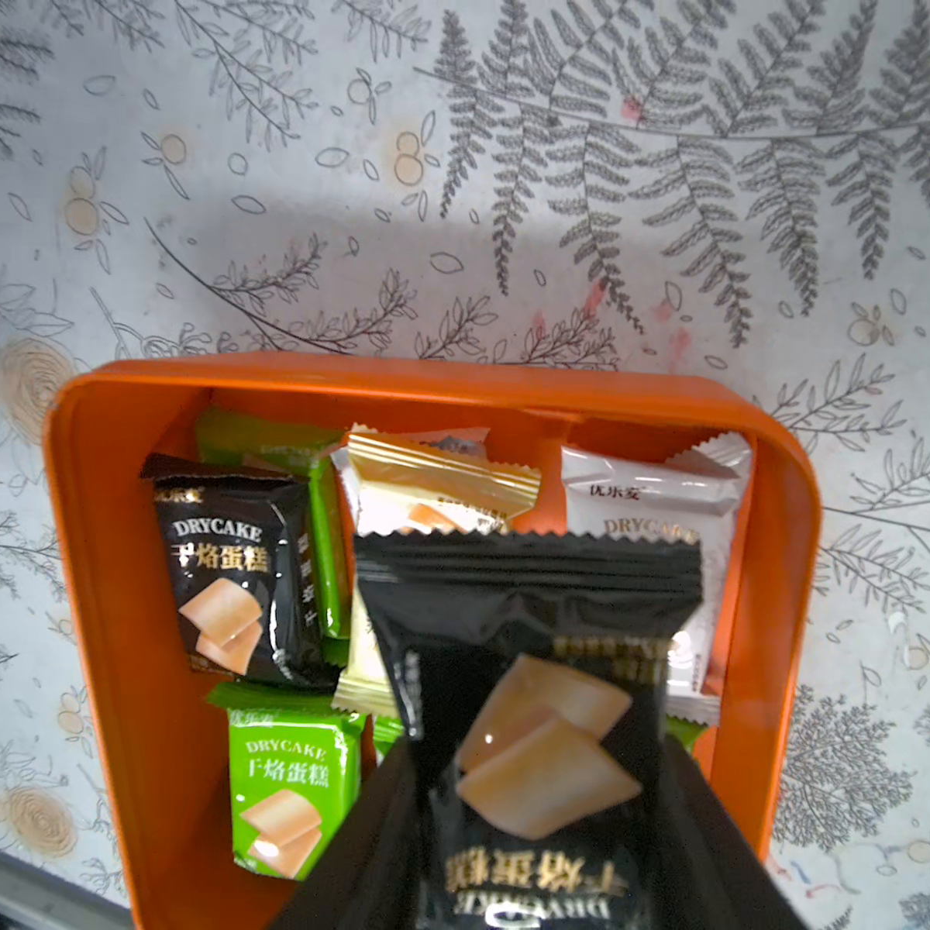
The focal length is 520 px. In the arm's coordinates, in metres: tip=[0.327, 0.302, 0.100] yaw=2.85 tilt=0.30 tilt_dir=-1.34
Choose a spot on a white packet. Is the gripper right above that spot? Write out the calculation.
White packet: at (679, 498)
Going straight down, the gripper lands at: (538, 762)
Error right in the picture ≈ 0.029 m
Error up in the picture ≈ 0.031 m
Picture right, in the arm's axes = (cos(yaw), sin(yaw)) = (cos(2.85), sin(2.85)) = (-0.958, 0.287)
Picture up, in the arm's axes = (-sin(yaw), cos(yaw)) = (-0.287, -0.958)
Move = error right · picture right + error up · picture up = 0.029 · (-0.958, 0.287) + 0.031 · (-0.287, -0.958) = (-0.037, -0.021) m
New position = tip + move = (0.327, 0.302) + (-0.037, -0.021) = (0.290, 0.281) m
Distance to move = √((-0.037)² + (-0.021)²) = 0.043 m
Lined up (within 0.02 m)? 0.043 ≥ 0.02, so no
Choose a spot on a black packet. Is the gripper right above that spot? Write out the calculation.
Black packet: at (235, 514)
Going straight down, the gripper lands at: (538, 762)
Error right in the picture ≈ -0.099 m
Error up in the picture ≈ 0.024 m
Picture right, in the arm's axes = (cos(yaw), sin(yaw)) = (cos(2.85), sin(2.85)) = (-0.958, 0.287)
Picture up, in the arm's axes = (-sin(yaw), cos(yaw)) = (-0.287, -0.958)
Move = error right · picture right + error up · picture up = -0.099 · (-0.958, 0.287) + 0.024 · (-0.287, -0.958) = (0.088, -0.051) m
New position = tip + move = (0.327, 0.302) + (0.088, -0.051) = (0.415, 0.251) m
Distance to move = √(0.088² + (-0.051)²) = 0.102 m
Lined up (within 0.02 m)? 0.102 ≥ 0.02, so no
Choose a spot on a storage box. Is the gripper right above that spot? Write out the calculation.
Storage box: at (126, 411)
Going straight down, the gripper lands at: (538, 762)
Error right in the picture ≈ -0.123 m
Error up in the picture ≈ 0.052 m
Picture right, in the arm's axes = (cos(yaw), sin(yaw)) = (cos(2.85), sin(2.85)) = (-0.958, 0.287)
Picture up, in the arm's axes = (-sin(yaw), cos(yaw)) = (-0.287, -0.958)
Move = error right · picture right + error up · picture up = -0.123 · (-0.958, 0.287) + 0.052 · (-0.287, -0.958) = (0.103, -0.085) m
New position = tip + move = (0.327, 0.302) + (0.103, -0.085) = (0.430, 0.217) m
Distance to move = √(0.103² + (-0.085)²) = 0.134 m
Lined up (within 0.02 m)? 0.134 ≥ 0.02, so no
